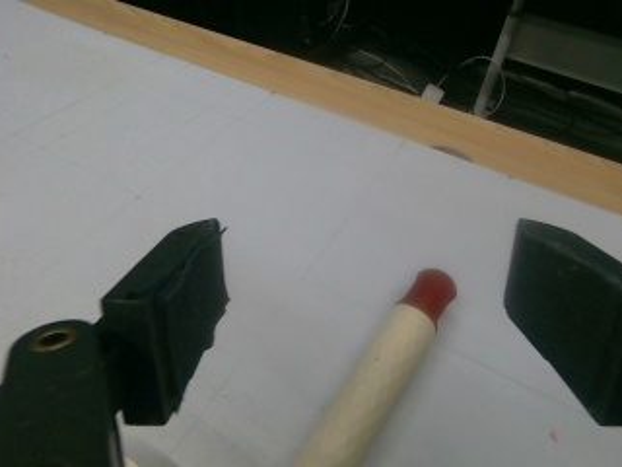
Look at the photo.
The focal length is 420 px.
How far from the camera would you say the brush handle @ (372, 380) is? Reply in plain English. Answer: Judging by eye, the brush handle @ (372, 380) is 0.172 m from the camera.
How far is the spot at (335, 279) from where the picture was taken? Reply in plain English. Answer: From the viewpoint of this photo, the spot at (335, 279) is 0.231 m away.
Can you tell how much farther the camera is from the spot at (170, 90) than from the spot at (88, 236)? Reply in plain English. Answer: Measured from the camera, the spot at (170, 90) sits behind the spot at (88, 236) by 0.107 m.
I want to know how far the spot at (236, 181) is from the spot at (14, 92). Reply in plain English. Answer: The real-world distance between the spot at (236, 181) and the spot at (14, 92) is approximately 0.209 m.
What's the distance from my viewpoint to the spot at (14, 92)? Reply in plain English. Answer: Relative to the camera, the spot at (14, 92) sits at a depth of 0.342 m.
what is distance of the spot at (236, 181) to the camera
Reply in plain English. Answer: Measured from the camera, the spot at (236, 181) is 0.281 m away.
